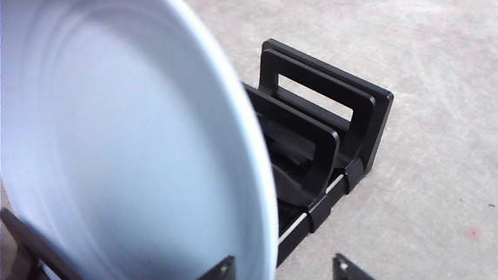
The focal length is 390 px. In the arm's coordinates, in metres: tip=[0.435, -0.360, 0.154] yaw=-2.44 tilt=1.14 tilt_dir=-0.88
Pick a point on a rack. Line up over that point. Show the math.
Rack: pixel (331, 145)
Going straight down, the gripper lands at: (284, 275)
Gap right in the picture ≈ 0.032 m
Gap up in the picture ≈ 0.131 m
Picture right, in the arm's axes = (cos(yaw), sin(yaw)) = (cos(-2.44), sin(-2.44)) = (-0.764, -0.645)
Picture up, in the arm's axes = (-sin(yaw), cos(yaw)) = (0.645, -0.764)
Move = gap right × picture right + gap up × picture up = 0.032 × (-0.764, -0.645) + 0.131 × (0.645, -0.764) = (0.060, -0.121) m
Goal = tip + move = (0.435, -0.360) + (0.060, -0.121) = (0.495, -0.481) m
Length of the move = √(0.060² + (-0.121)²) = 0.135 m
Lined up to begin with (within 0.02 m)? 0.135 ≥ 0.02, so no
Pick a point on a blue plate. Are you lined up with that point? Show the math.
Blue plate: pixel (131, 153)
Going straight down, the gripper lands at: (284, 275)
Gap right in the picture ≈ -0.068 m
Gap up in the picture ≈ 0.060 m
Picture right, in the arm's axes = (cos(yaw), sin(yaw)) = (cos(-2.44), sin(-2.44)) = (-0.764, -0.645)
Picture up, in the arm's axes = (-sin(yaw), cos(yaw)) = (0.645, -0.764)
Move = gap right × picture right + gap up × picture up = -0.068 × (-0.764, -0.645) + 0.060 × (0.645, -0.764) = (0.091, -0.002) m
Goal = tip + move = (0.435, -0.360) + (0.091, -0.002) = (0.526, -0.362) m
Length of the move = √(0.091² + (-0.002)²) = 0.091 m
Lined up (within 0.02 m)? 0.091 ≥ 0.02, so no
